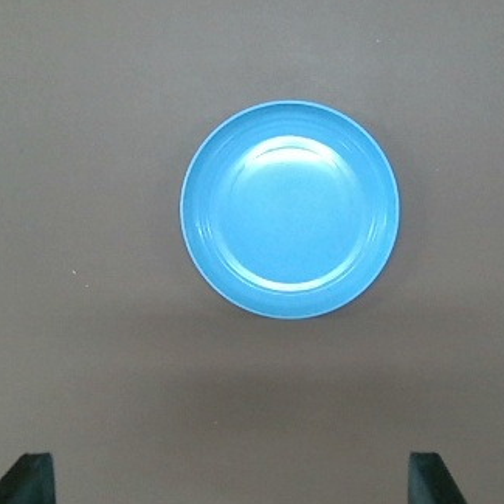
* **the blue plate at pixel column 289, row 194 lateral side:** Right
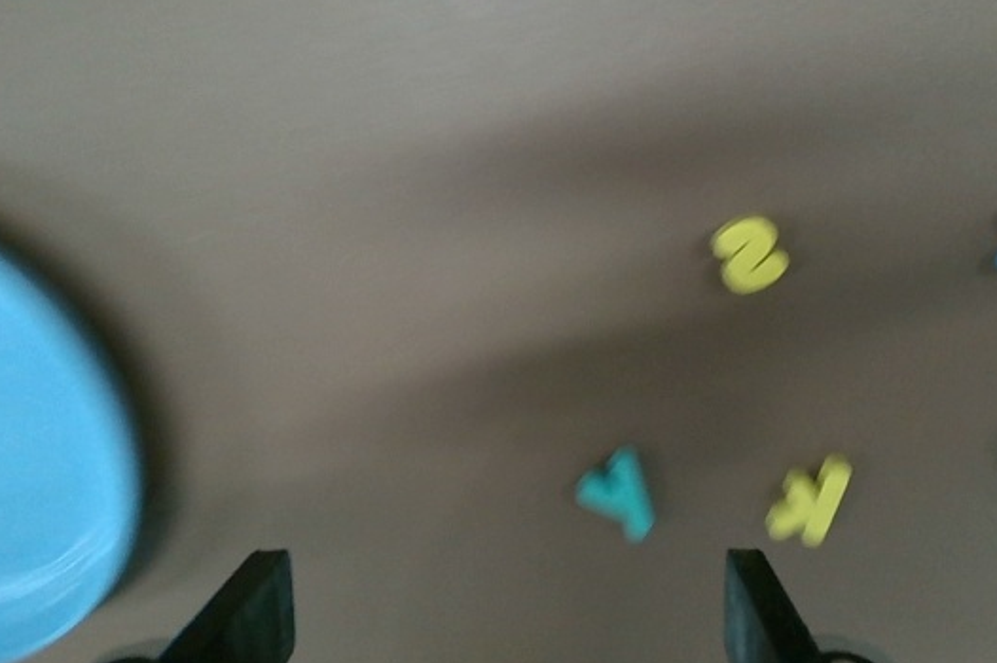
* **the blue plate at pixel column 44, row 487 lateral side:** Left
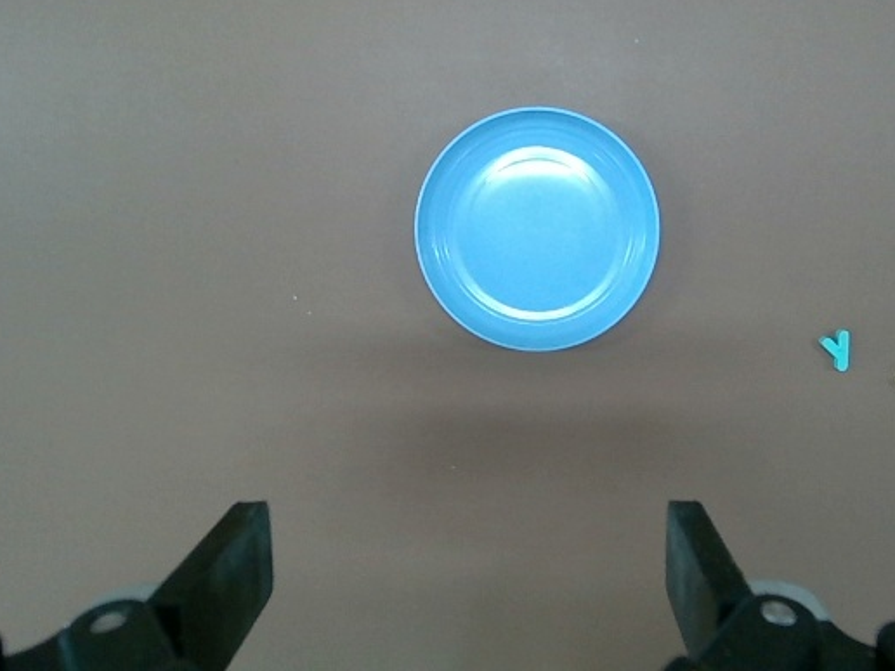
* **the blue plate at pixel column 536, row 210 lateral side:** Right
